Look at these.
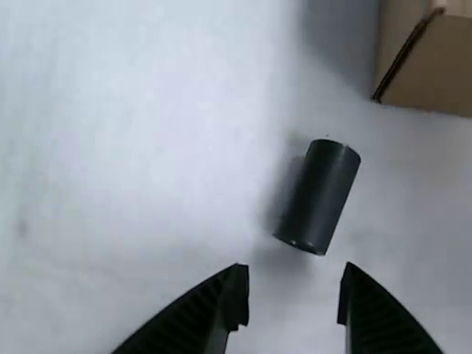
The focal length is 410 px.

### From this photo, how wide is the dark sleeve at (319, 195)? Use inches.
0.8 inches

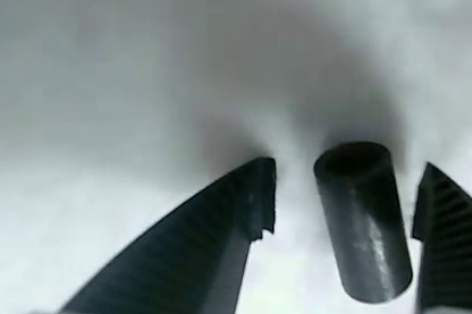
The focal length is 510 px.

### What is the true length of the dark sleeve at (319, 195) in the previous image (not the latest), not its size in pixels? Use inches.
1.6 inches

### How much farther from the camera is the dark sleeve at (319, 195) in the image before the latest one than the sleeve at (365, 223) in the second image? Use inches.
1.4 inches

